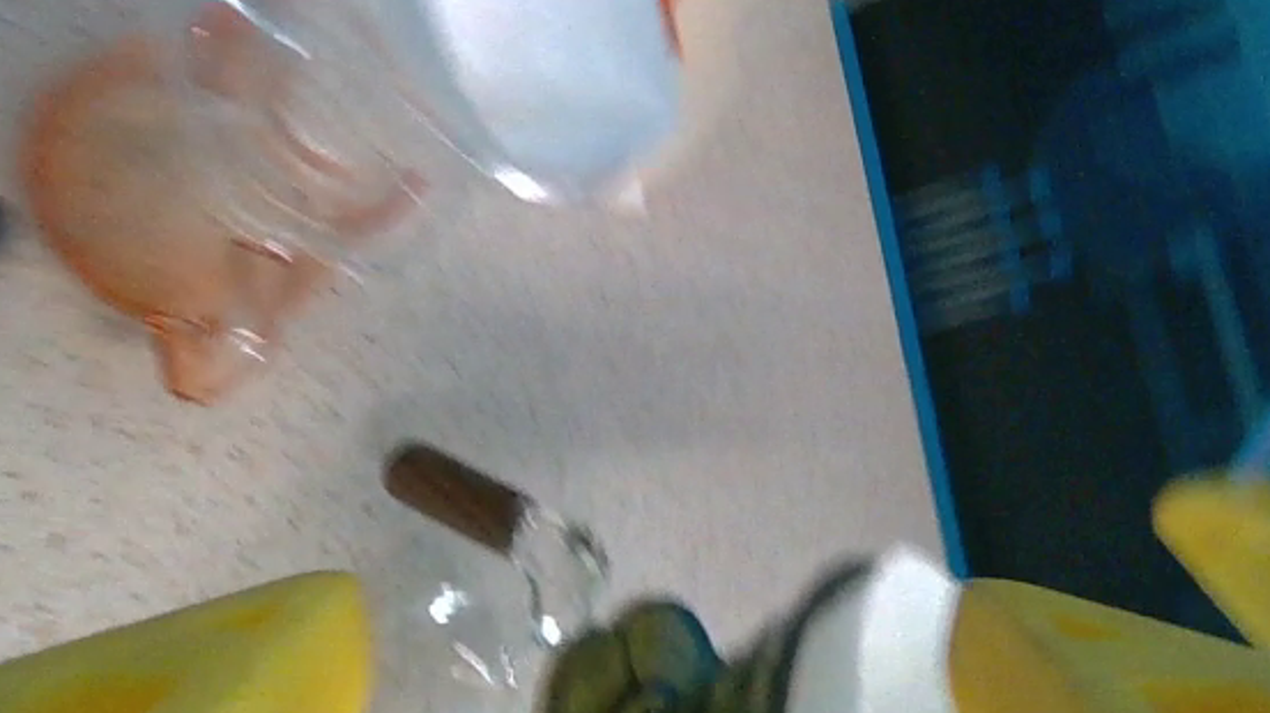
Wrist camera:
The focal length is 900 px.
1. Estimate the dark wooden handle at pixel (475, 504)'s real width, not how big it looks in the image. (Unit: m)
Around 0.021 m.
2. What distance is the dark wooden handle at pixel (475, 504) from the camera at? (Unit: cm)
Around 28.8 cm.
